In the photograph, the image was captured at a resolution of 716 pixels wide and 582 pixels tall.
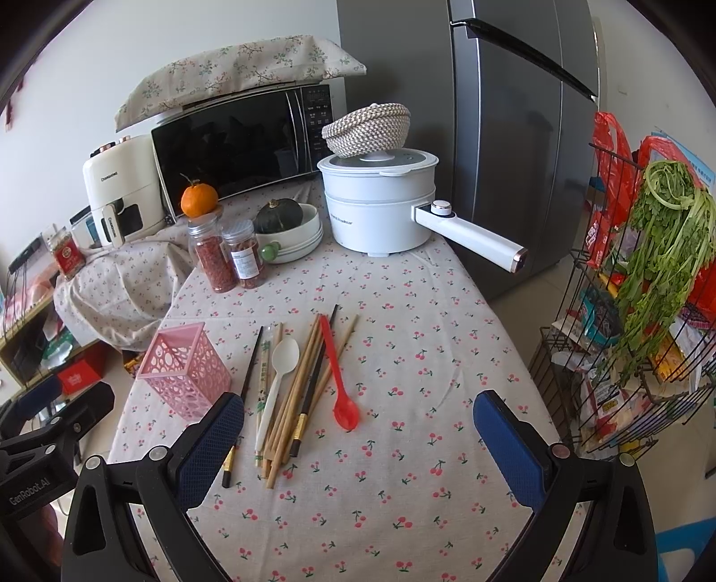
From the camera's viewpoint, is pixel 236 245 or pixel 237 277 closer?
pixel 236 245

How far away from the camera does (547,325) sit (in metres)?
0.75

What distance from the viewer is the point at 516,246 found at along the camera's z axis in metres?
0.34

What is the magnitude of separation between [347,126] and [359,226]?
0.19m

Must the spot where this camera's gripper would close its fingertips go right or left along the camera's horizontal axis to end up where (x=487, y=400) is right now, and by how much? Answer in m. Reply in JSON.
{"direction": "right", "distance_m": 0.049}

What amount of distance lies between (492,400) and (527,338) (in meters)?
0.77

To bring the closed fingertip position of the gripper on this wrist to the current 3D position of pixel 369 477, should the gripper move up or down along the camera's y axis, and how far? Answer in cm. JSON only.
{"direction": "down", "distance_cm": 12.4}

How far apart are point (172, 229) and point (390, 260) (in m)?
0.56

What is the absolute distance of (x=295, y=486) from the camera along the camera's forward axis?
234 millimetres

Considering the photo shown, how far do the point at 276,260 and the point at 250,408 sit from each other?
30.7 cm

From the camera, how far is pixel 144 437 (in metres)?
0.27

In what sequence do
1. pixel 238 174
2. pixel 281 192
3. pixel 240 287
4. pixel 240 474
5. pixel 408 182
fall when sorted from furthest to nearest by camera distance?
pixel 281 192 > pixel 238 174 > pixel 240 287 > pixel 408 182 > pixel 240 474

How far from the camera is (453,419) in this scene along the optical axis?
27.7cm

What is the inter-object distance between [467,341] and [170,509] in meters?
0.37

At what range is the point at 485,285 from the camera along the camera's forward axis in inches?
29.97

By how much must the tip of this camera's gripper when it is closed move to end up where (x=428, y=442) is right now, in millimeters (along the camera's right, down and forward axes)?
(71, 97, 131)

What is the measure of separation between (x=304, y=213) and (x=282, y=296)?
0.21 meters

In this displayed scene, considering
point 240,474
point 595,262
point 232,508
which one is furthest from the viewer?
point 595,262

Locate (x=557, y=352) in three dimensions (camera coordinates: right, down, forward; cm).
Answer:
(36.0, 6.9, 40.7)

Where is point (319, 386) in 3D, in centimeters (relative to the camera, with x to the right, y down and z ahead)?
(-4.9, 8.5, 32.2)

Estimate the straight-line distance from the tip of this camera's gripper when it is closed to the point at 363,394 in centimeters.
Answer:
19.4

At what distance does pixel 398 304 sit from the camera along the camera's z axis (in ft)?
1.41

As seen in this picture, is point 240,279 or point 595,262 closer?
point 595,262

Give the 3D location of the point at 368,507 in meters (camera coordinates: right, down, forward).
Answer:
(0.008, 0.182, 0.215)

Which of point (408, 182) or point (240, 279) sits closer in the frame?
point (408, 182)

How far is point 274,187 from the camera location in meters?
0.66

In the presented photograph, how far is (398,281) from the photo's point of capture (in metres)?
0.47
